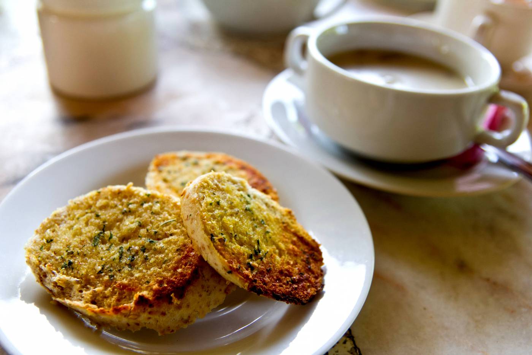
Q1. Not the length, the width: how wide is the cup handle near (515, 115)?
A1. about 2.4 centimetres

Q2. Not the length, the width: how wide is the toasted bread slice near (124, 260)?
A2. about 6.2 centimetres

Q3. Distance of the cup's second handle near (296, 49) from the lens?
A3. about 39.4 centimetres

